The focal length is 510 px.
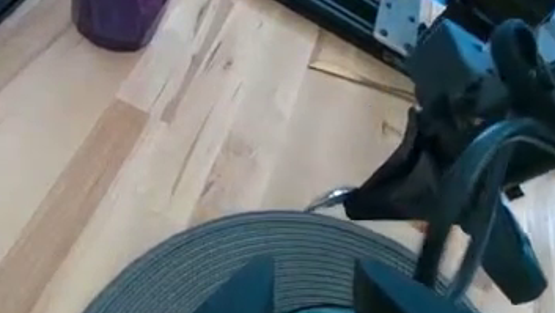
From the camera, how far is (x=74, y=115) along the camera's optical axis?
36.0 centimetres

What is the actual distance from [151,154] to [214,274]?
0.326 ft

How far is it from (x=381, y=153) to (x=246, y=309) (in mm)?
410

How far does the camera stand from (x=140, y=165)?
35.9 cm

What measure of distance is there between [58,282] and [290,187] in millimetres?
185

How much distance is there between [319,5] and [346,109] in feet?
0.404

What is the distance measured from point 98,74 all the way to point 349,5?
30.4 centimetres

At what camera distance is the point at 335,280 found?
37.0 centimetres

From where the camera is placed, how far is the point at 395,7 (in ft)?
1.928

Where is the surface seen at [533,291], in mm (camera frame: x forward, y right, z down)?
(254, 130, 69)

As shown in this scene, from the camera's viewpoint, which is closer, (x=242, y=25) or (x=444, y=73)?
(x=444, y=73)

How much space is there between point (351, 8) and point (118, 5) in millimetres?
286

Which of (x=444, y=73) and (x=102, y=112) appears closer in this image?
(x=444, y=73)

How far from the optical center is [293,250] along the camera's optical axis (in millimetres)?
370

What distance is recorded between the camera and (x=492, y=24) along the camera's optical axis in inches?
19.91

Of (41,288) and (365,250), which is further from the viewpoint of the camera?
(365,250)

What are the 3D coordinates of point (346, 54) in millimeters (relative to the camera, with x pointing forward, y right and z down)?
(536, 71, -105)

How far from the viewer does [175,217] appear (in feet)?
1.141

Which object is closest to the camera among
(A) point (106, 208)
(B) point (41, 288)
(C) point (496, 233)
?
(C) point (496, 233)

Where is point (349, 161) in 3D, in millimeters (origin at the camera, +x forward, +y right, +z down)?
(451, 63, 5)

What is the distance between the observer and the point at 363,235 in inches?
15.96

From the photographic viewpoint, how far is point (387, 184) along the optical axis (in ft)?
1.070

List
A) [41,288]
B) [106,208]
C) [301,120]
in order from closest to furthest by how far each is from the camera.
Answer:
[41,288]
[106,208]
[301,120]
